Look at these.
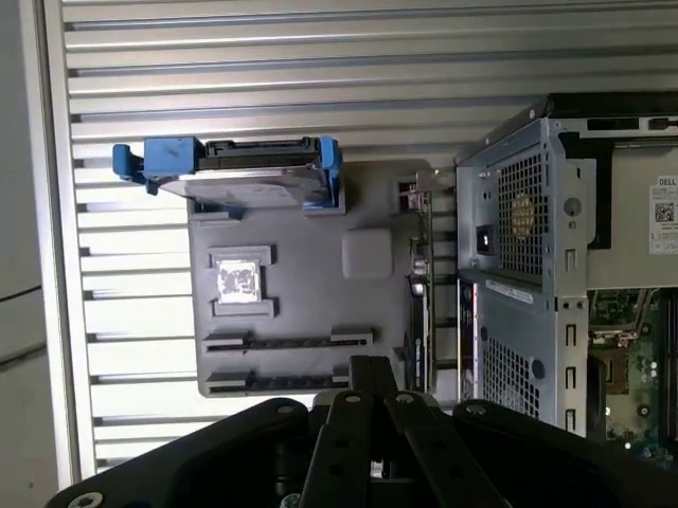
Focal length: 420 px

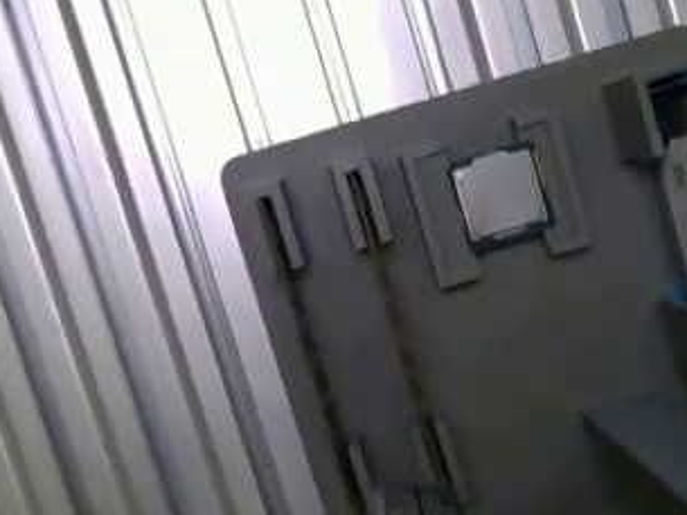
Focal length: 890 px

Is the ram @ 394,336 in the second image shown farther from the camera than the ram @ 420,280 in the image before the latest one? Yes.
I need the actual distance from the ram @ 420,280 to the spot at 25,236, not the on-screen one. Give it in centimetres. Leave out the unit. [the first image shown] 130.8
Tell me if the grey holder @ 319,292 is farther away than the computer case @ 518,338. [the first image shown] Yes.
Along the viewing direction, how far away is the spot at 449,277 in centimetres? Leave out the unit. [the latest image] 35.7
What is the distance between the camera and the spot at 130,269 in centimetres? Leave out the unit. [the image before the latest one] 37.6
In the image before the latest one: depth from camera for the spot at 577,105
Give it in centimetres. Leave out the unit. 20.8
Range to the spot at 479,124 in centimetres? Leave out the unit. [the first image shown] 37.2
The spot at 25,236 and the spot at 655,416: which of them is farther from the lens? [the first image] spot at 25,236
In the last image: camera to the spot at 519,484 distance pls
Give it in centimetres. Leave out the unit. 37.2
